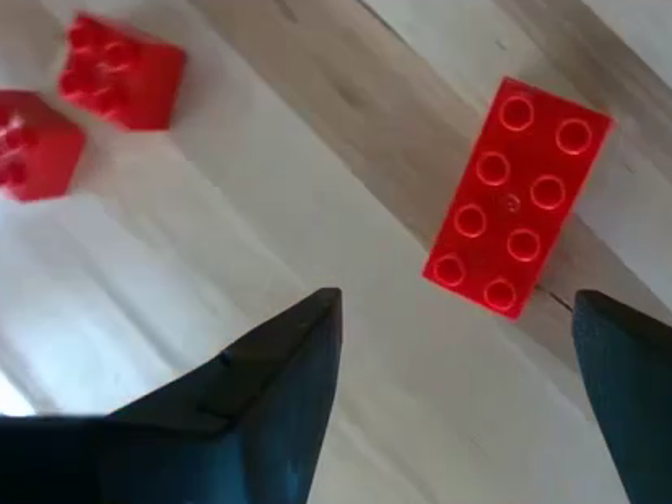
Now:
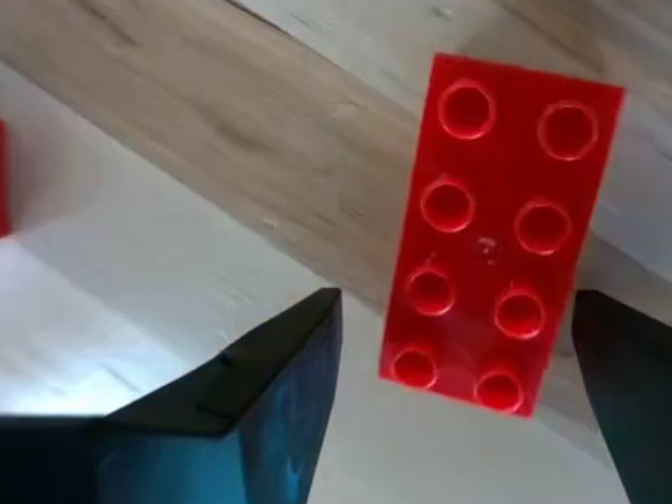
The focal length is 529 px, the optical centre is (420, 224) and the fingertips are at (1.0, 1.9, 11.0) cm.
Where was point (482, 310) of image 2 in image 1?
[500, 239]
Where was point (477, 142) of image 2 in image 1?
[519, 133]
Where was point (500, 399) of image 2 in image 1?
[500, 301]
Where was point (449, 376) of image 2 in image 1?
[469, 280]
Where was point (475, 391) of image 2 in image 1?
[485, 292]
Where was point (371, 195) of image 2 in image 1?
[428, 152]
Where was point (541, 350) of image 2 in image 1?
[533, 269]
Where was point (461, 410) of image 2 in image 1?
[470, 308]
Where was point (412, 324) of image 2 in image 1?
[454, 240]
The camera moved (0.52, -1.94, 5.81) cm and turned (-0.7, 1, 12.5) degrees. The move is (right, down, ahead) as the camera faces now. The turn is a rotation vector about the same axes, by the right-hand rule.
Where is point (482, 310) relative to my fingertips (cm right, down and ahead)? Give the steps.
Same point in image 1: (500, 239)
Lens distortion: small
Corrected for the turn = (500, 239) rotated by (0.7, -1, -12.5) degrees = (491, 216)
Parallax in y = 216 - 310 = -94 px
Pixels from centre = 216 - 224 = -8 px
Depth = (focal length * move down - pixels from centre * move ahead) / parallax = (529 * (-1.94) - (-8) * 5.81) / (-94) = (-1026.26 - (-46.48)) / (-94) = -979.78 / (-94) = 10.4 cm
Right of the camera = (x - centre x) * depth / focal length = (482 - 420) * 10.4 / 529 = 1.2 cm
Down from the camera = (y - centre y) * depth / focal length = (310 - 224) * 10.4 / 529 = 1.7 cm
From the fingertips = (right, down, depth) - fingertips = (1.2, 1.7, 10.4) - (1.0, 1.9, 11.0) = (0.2, -0.2, -0.6) cm
Between the fingers? yes
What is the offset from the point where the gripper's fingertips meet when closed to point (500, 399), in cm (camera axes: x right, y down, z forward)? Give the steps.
Same point in image 1: (500, 301)
Lens distortion: small
Corrected for the turn = (500, 301) rotated by (0.7, -1, -12.5) degrees = (505, 276)
Parallax in y = 276 - 399 = -123 px
Pixels from centre = 276 - 224 = 52 px
Depth = (focal length * move down - pixels from centre * move ahead) / parallax = (529 * (-1.94) - 52 * 5.81) / (-123) = (-1026.26 - 302.12) / (-123) = -1328.38 / (-123) = 10.8 cm
Right of the camera = (x - centre x) * depth / focal length = (500 - 420) * 10.8 / 529 = 1.6 cm
Down from the camera = (y - centre y) * depth / focal length = (399 - 224) * 10.8 / 529 = 3.6 cm
From the fingertips = (right, down, depth) - fingertips = (1.6, 3.6, 10.8) - (1.0, 1.9, 11.0) = (0.6, 1.7, -0.2) cm
Between the fingers? maybe
